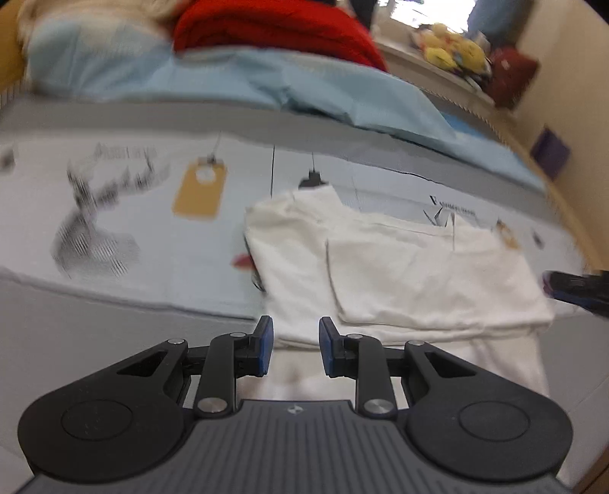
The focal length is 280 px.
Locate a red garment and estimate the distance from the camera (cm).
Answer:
(274, 26), 51.0 cm

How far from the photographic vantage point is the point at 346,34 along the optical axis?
53.4 cm

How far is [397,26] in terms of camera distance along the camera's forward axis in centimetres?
134.5

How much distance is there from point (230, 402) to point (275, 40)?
2.399 feet

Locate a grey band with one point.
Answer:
(190,117)

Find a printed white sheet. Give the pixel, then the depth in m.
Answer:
(132,236), 0.308 m

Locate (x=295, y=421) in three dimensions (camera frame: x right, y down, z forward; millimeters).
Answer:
(-1, 37, 56)

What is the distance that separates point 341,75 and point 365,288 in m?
0.536

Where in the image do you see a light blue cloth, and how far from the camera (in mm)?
(265, 80), 571 mm

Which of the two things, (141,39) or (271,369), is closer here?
(271,369)

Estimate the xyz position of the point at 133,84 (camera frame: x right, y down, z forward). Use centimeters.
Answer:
(-40.3, -41.6, 51.4)

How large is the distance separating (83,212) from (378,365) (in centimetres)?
40.2

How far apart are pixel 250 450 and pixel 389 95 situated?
0.745m

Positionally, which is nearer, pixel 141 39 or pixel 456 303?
pixel 456 303

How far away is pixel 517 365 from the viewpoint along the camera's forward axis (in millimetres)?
316

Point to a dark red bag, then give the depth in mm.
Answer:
(512,76), 940 mm

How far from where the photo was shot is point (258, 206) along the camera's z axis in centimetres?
35.9

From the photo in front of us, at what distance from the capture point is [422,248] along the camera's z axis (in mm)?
418

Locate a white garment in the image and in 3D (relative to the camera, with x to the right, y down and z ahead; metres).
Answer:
[399, 265], at (0.139, 0.015, 0.382)

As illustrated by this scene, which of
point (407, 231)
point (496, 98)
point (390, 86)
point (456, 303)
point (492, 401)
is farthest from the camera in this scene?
point (496, 98)

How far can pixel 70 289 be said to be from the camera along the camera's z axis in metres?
0.245

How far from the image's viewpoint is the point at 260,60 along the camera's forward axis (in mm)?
557

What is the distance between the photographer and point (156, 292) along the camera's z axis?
27.6 cm
